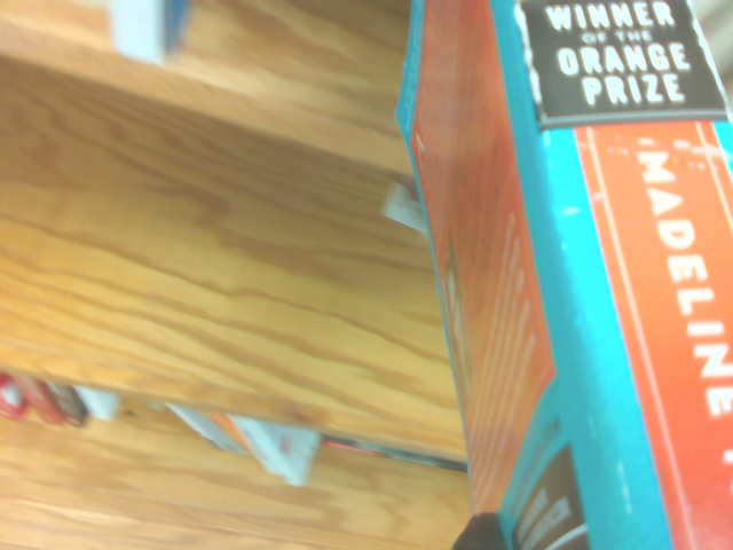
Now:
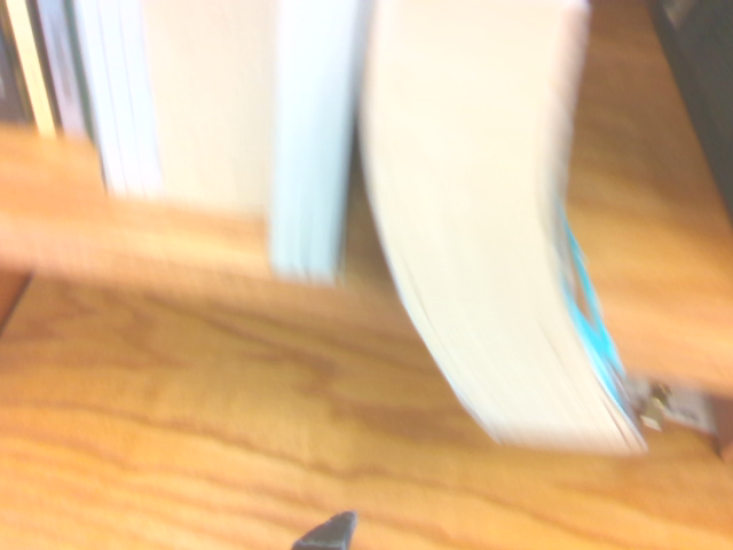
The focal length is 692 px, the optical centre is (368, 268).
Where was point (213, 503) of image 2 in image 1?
[111, 304]
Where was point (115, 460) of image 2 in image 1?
[22, 261]
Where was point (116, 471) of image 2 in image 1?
[23, 271]
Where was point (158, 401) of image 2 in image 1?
[64, 217]
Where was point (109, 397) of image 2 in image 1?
[18, 208]
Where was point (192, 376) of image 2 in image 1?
[97, 199]
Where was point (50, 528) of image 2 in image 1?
out of view
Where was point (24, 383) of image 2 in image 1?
out of view
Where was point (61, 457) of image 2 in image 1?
out of view
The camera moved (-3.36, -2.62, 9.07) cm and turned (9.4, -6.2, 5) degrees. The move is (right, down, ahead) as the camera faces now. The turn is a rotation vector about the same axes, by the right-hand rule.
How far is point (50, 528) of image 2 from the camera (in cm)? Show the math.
Same point in image 1: out of view, so can't triangulate
Estimated depth ≈ 47.7 cm
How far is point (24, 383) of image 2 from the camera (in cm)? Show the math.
Same point in image 1: out of view, so can't triangulate
Estimated depth ≈ 54.5 cm
